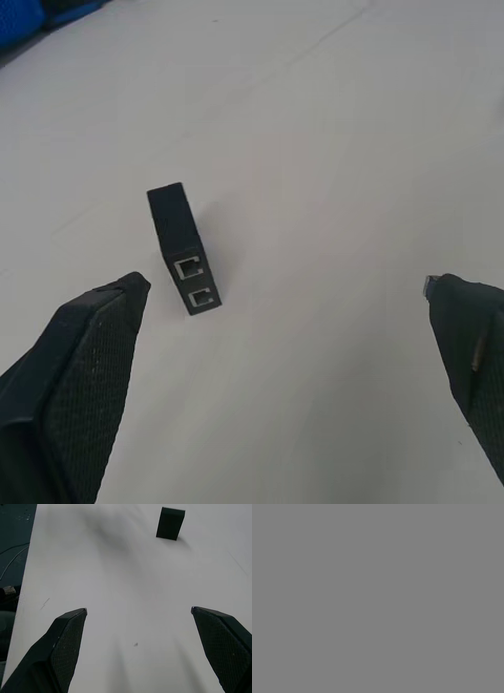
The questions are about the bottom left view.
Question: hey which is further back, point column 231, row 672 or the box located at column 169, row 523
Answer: Looks like the box located at column 169, row 523.

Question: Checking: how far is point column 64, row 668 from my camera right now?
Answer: Roughly 0.07m.

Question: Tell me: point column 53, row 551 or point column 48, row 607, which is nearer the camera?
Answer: I'd say point column 48, row 607.

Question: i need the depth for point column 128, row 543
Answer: 0.31m or so.

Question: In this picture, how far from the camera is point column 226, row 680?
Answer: It's roughly 0.07m from the lens.

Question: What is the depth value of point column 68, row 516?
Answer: Estimated at 0.35m.

